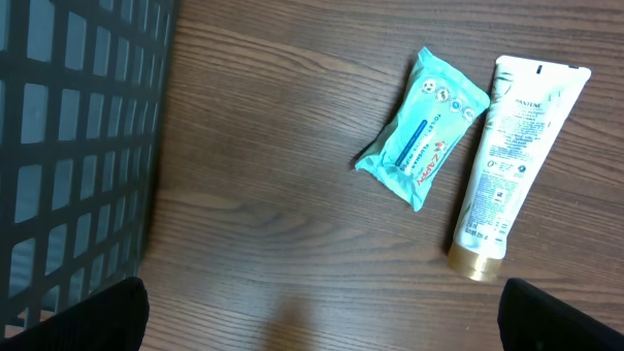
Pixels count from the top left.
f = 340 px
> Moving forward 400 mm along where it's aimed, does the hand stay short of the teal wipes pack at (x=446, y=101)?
no
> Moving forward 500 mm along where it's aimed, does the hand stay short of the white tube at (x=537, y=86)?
no
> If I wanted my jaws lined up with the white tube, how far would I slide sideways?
210 mm right
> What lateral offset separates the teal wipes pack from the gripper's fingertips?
116 mm right
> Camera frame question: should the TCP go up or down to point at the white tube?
up
